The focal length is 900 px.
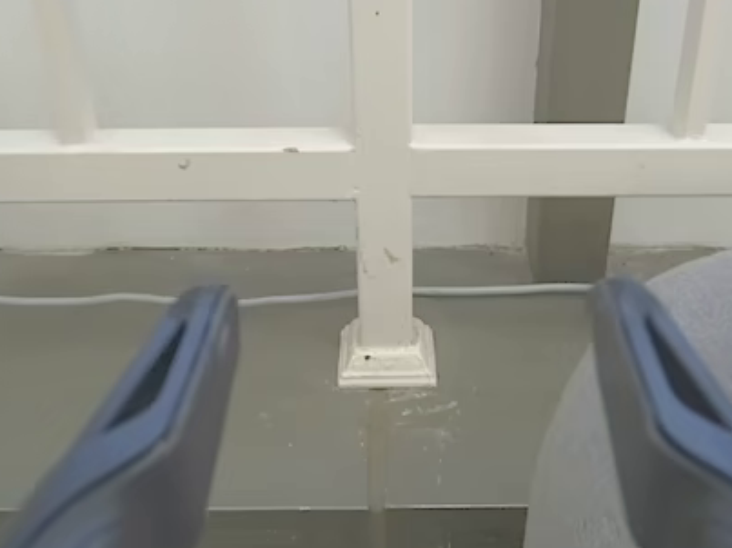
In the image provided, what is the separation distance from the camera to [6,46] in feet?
2.70

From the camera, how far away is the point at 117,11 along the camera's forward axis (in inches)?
31.72

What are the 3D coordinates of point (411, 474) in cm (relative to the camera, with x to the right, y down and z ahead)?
(3.0, 13.2, 59.1)

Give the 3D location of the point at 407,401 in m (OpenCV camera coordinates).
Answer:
(0.030, 0.094, 0.653)

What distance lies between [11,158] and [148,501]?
0.56 m

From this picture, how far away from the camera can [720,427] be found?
86mm

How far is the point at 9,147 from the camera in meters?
0.60

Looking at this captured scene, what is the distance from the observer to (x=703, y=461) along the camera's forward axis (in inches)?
3.20

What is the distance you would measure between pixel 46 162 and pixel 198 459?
0.55 m

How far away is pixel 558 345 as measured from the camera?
27.85 inches

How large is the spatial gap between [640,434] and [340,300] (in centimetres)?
68.5

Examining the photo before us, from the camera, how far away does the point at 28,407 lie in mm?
663

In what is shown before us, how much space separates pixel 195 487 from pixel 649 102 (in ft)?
2.48

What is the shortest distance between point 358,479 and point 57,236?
46.2 cm

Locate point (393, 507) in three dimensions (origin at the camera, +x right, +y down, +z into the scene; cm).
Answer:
(1.7, 14.7, 56.7)

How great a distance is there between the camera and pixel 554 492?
34.0cm

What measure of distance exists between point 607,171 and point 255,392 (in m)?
0.30

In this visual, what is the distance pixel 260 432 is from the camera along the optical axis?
0.63 meters
